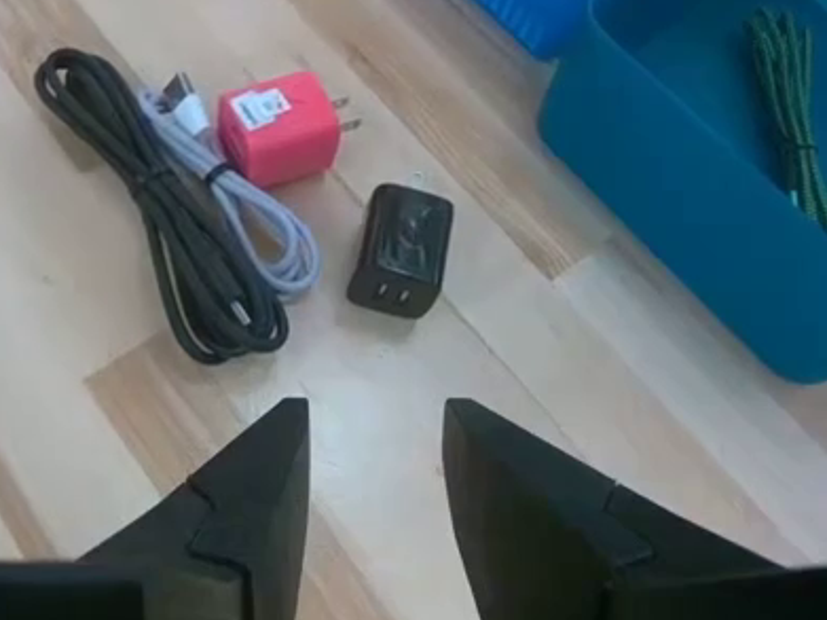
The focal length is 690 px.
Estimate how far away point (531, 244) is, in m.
0.297
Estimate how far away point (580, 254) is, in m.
0.299
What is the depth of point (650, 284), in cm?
29.9
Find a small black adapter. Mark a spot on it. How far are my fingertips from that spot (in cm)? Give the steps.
Where the fingertips would meet: pixel (380, 423), depth ≈ 10.9 cm
Small black adapter: pixel (407, 233), depth ≈ 24.9 cm
Forward = object depth - fingertip depth = 24.9 - 10.9 = 14.0 cm
Right of the fingertips ≈ 2.3 cm
Down from the fingertips ≈ -4.5 cm
Distance = √(forward² + right² + down²) = √(14.0² + 2.3² + (-4.5)²) = 14.9 cm
